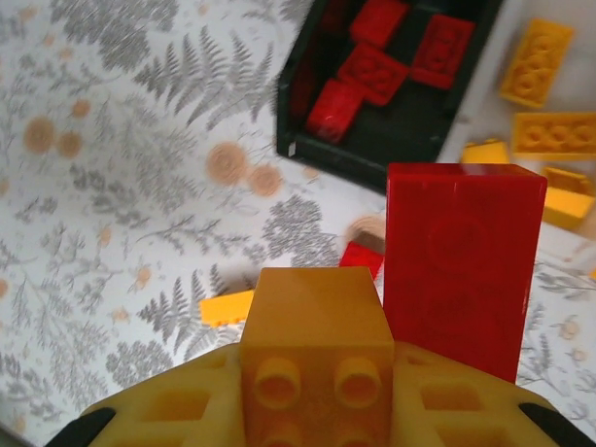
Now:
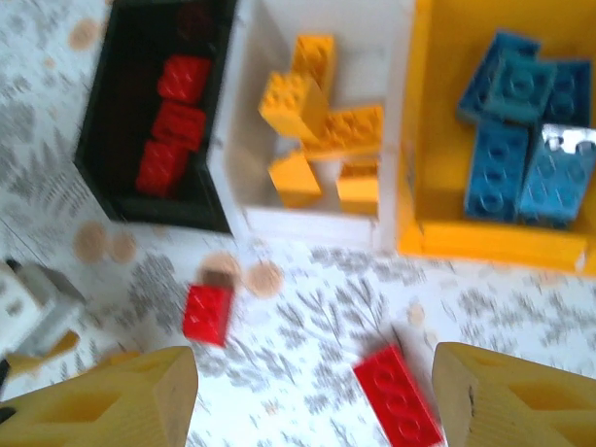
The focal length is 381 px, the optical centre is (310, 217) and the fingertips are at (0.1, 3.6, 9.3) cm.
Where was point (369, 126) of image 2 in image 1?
[594, 134]
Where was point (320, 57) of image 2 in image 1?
[555, 49]
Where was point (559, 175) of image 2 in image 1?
out of view
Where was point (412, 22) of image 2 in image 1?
out of view
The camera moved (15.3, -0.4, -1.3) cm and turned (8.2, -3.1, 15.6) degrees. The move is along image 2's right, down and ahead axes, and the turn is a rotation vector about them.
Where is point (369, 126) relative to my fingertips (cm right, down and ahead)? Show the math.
Match in image 1: (594, 134)
Lens distortion: small
Corrected for the turn = (594, 134) rotated by (-8.2, 3.1, -15.6) degrees = (590, 111)
Shift in x = 590 − 369 = 221 px
Pixels from centre = 590 − 310 = 280 px
Depth = (focal length × move right − pixels from centre × move ahead) / shift = (381 × 15.3 − 280 × (-1.3)) / 221 = (5829.3 − (-364)) / 221 = 6193.3 / 221 = 28.0 cm
Right of the camera = (x − centre x) × depth / focal length = (369 − 310) × 28.0 / 381 = 4.3 cm
Down from the camera = (y − centre y) × depth / focal length = (126 − 217) × 28.0 / 381 = -6.7 cm
From the fingertips = (right, down, depth) − fingertips = (4.3, -6.7, 28.0) − (0.1, 3.6, 9.3) = (4.2, -10.3, 18.7) cm
Between the fingers? no
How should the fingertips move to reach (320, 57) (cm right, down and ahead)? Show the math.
Match in image 1: (555, 49)
Lens distortion: small
Corrected for the turn = (555, 49) rotated by (-8.2, 3.1, -15.6) degrees = (522, 47)
Shift in x = 522 − 320 = 202 px
Pixels from centre = 522 − 310 = 212 px
Depth = (focal length × move right − pixels from centre × move ahead) / shift = (381 × 15.3 − 212 × (-1.3)) / 202 = (5829.3 − (-275.6)) / 202 = 6104.9 / 202 = 30.2 cm
Right of the camera = (x − centre x) × depth / focal length = (320 − 310) × 30.2 / 381 = 0.8 cm
Down from the camera = (y − centre y) × depth / focal length = (57 − 217) × 30.2 / 381 = -12.7 cm
From the fingertips = (right, down, depth) − fingertips = (0.8, -12.7, 30.2) − (0.1, 3.6, 9.3) = (0.7, -16.3, 20.9) cm
Between the fingers? no
